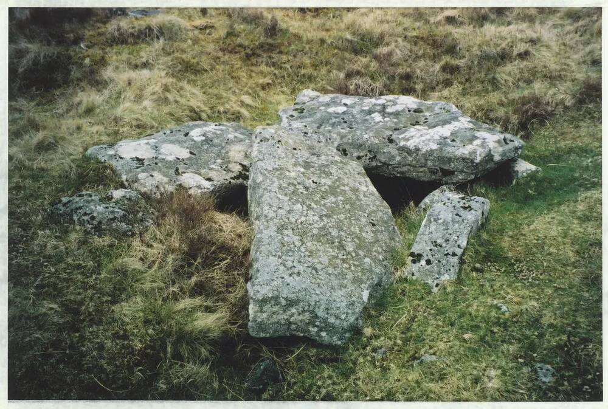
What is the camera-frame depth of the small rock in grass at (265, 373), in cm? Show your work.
Opposite edges: (245, 379), (281, 379)
True size parallel to the image plane ≈ 29.9 cm
Size in pixels = 281 - 245 = 36 px
Focal length ≈ 430 px
Depth = focal length * true size / size in pixels = 430 * 29.9 / 36 = 357.1 cm
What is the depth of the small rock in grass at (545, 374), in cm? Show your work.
Opposite edges: (535, 371), (554, 371)
True size parallel to the image plane ≈ 14.8 cm
Size in pixels = 554 - 535 = 19 px
Depth = focal length * true size / size in pixels = 430 * 14.8 / 19 = 334.9 cm
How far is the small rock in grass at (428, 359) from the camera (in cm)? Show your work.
Opposite edges: (416, 360), (438, 358)
True size parallel to the image plane ≈ 18.3 cm
Size in pixels = sqrt((438 - 416)^2 + (360 - 358)^2) = 22 px
Depth = focal length * true size / size in pixels = 430 * 18.3 / 22 = 357.7 cm
